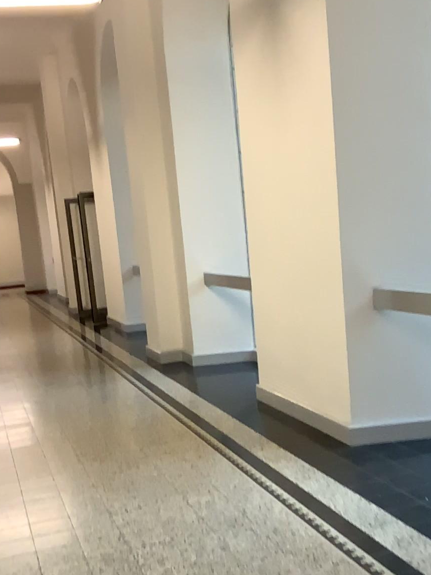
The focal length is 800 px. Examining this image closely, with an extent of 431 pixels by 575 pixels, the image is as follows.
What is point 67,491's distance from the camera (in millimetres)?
4445

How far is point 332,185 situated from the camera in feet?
15.6

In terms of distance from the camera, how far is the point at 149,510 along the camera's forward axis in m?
4.03

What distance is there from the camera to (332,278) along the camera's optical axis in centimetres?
480

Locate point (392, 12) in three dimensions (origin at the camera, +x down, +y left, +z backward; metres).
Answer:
(-1.55, -1.00, -4.67)

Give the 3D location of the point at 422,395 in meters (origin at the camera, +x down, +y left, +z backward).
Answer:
(0.66, -1.27, -4.85)

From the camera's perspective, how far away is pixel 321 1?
185 inches

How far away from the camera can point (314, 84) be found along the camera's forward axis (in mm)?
4935

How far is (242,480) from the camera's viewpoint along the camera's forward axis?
439cm

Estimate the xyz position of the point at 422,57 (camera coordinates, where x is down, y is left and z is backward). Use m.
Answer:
(-1.30, -1.18, -4.68)

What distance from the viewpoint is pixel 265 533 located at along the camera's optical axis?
3.60 meters

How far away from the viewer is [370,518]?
3668 millimetres
